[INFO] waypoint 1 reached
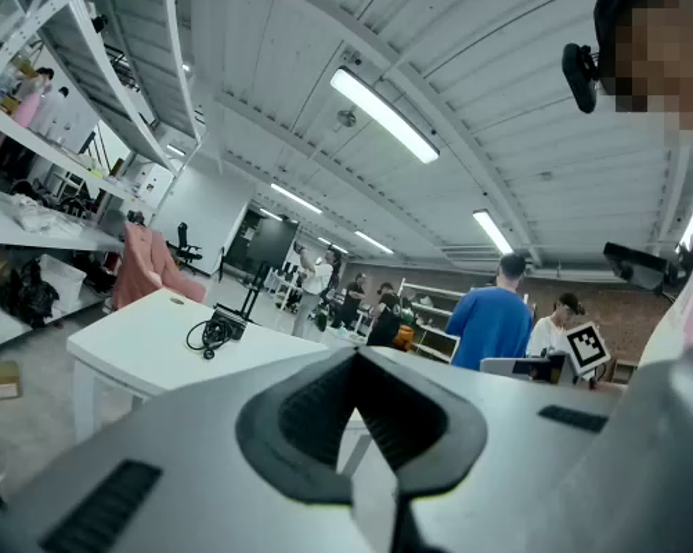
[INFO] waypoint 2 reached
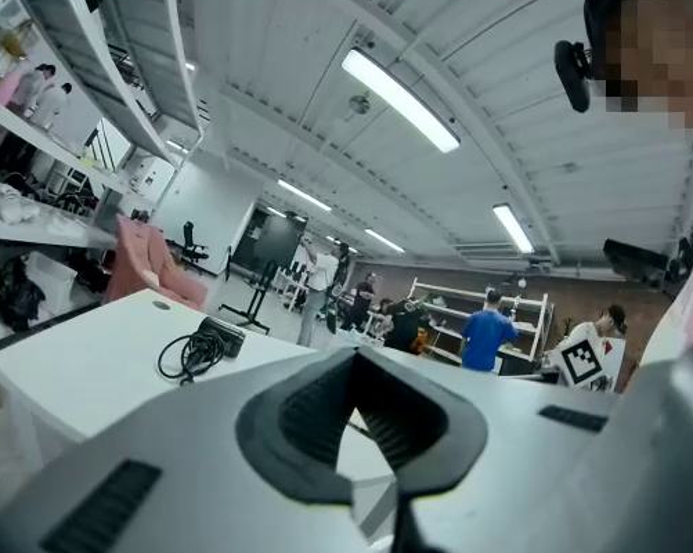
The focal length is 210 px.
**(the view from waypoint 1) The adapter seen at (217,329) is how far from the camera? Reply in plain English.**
Approximately 1.8 ft.

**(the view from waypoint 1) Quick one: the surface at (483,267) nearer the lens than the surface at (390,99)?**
no

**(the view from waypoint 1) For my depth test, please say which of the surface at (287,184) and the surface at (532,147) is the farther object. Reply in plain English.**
The surface at (287,184) is the more distant one.

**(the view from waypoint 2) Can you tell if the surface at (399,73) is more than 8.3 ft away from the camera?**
no

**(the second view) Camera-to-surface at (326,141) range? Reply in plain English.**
Maybe 7.7 ft.

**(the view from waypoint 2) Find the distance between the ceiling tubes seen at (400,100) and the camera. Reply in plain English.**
I'd say 4.0 ft.

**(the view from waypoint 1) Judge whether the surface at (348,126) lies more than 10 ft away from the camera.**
no

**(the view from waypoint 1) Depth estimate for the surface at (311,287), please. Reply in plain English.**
Approximately 8.5 ft.

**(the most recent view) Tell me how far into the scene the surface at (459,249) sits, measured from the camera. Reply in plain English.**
About 12.8 ft from the camera.

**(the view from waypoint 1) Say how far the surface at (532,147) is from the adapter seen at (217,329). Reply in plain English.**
~8.7 ft

